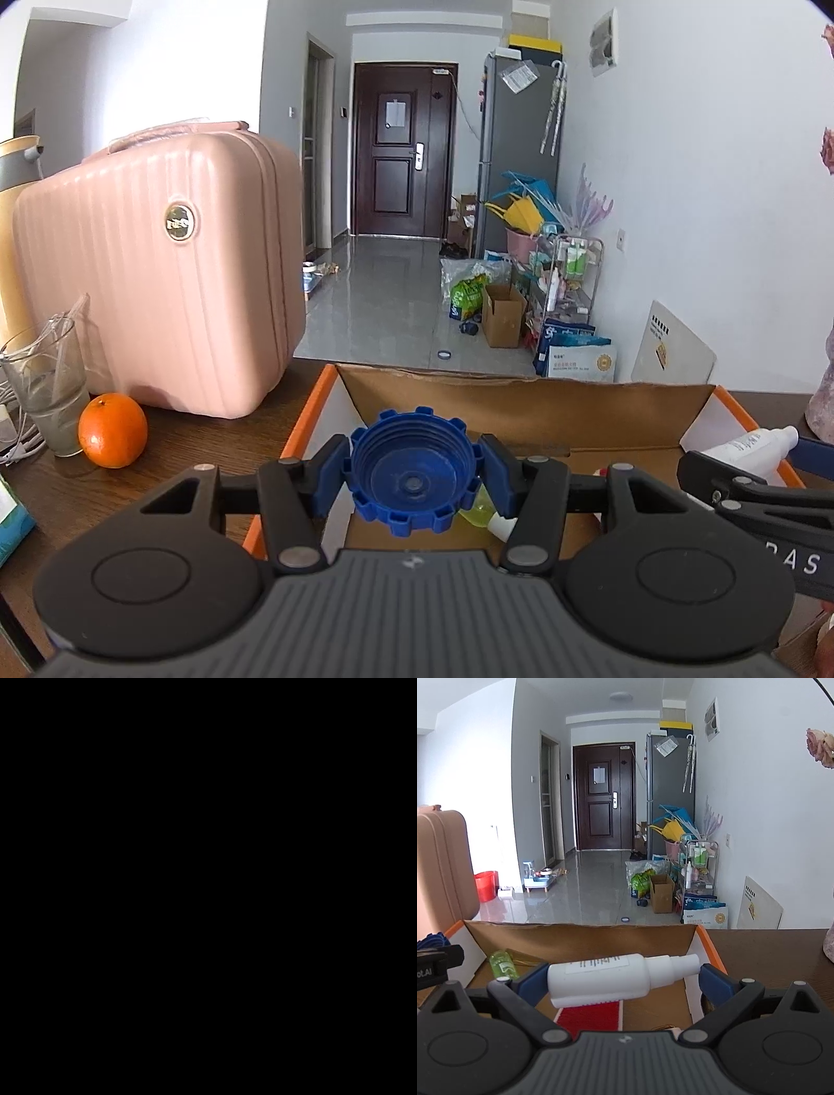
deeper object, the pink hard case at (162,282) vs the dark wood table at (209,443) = the dark wood table
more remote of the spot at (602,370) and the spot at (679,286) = the spot at (602,370)
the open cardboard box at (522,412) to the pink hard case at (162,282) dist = 11 in
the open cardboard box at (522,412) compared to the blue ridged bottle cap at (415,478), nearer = the blue ridged bottle cap
